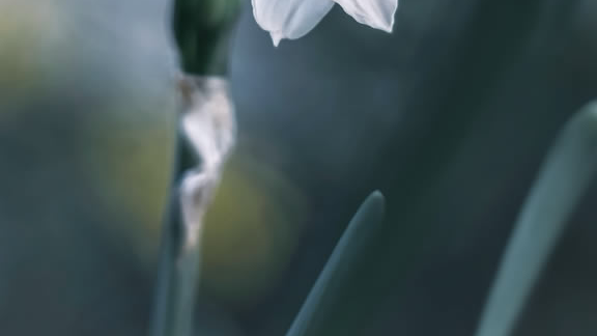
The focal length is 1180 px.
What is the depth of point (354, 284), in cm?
17.8
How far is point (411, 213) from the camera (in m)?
0.18
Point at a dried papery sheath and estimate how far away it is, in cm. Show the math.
Location: (203, 145)
Endpoints: (193, 247), (207, 75)
Size in the image = sqrt((207 - 193)^2 + (247 - 75)^2) = 173 px
Actual size ≈ 2.9 cm
Distance from the camera = focal length * actual size / size in the image = 1180 * 2.9 / 173 = 19.8 cm
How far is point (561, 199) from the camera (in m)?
0.20
